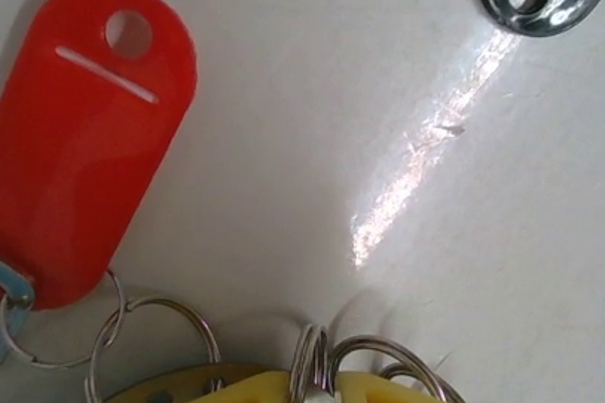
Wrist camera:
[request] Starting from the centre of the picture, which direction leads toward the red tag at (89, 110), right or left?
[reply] left
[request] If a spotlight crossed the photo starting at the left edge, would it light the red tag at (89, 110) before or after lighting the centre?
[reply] before
